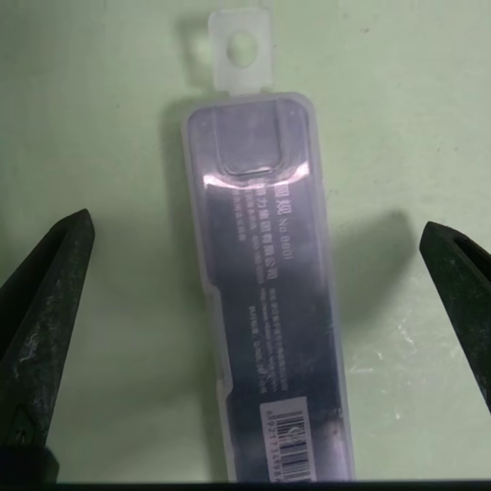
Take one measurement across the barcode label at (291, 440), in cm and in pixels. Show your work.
True span ≈ 1.3 cm
Opposite edges: (265, 444), (311, 438)
Span in the image = sqrt((311 - 265)^2 + (444 - 438)^2) = 46 px
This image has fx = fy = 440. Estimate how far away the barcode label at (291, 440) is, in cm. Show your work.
Depth = focal length * true span / span in the image = 440 * 1.3 / 46 = 12.4 cm
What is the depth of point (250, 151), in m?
0.111
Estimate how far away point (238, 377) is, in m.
0.117
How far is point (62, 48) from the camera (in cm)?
10.8
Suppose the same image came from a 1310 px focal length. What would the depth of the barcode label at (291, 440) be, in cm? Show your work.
Depth = focal length * true span / span in the image = 1310 * 1.3 / 46 = 37.0 cm
